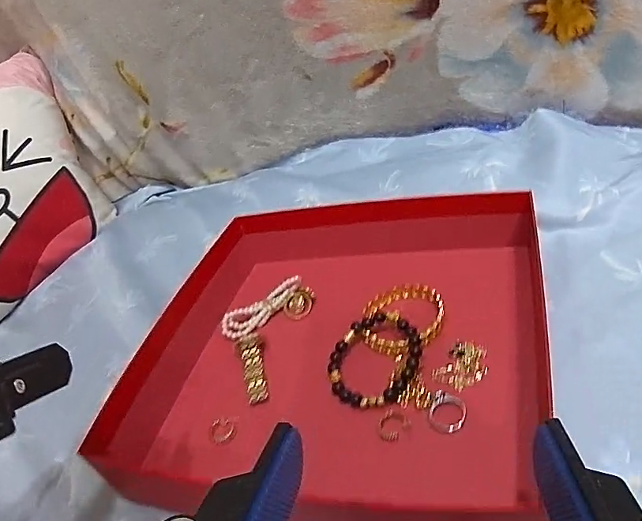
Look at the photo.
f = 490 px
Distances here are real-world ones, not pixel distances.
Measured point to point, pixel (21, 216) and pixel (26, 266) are 5.9 cm apart.
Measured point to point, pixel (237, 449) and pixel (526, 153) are 34.4 cm apart.
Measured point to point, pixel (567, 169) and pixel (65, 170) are 57.3 cm apart.
